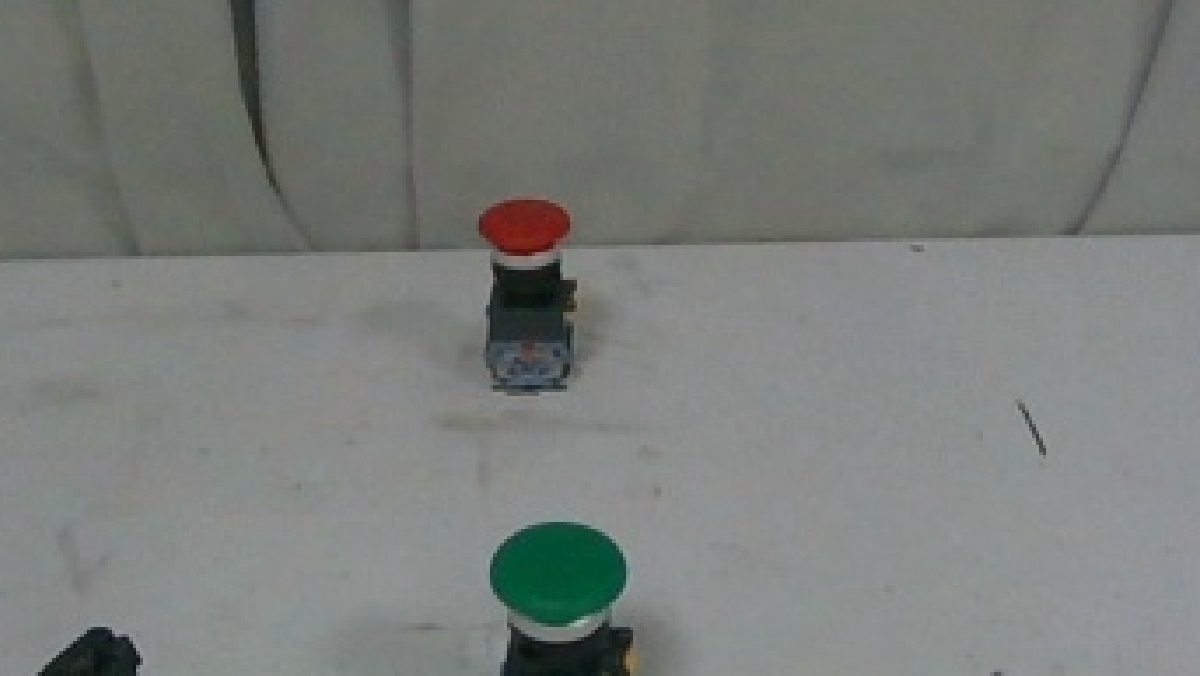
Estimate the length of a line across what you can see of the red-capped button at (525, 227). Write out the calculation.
Actual span ≈ 3.6 cm
Edge pixels: (481, 227), (568, 227)
Span in pixels = 568 − 481 = 87 px
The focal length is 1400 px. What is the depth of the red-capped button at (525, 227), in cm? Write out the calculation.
Depth = focal length × actual span / span in pixels = 1400 × 3.6 / 87 = 57.9 cm
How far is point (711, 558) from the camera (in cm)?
50.1
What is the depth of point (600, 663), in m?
0.393
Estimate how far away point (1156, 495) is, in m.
0.524
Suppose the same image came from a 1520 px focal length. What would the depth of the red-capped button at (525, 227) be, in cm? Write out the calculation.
Depth = focal length × actual span / span in pixels = 1520 × 3.6 / 87 = 62.9 cm
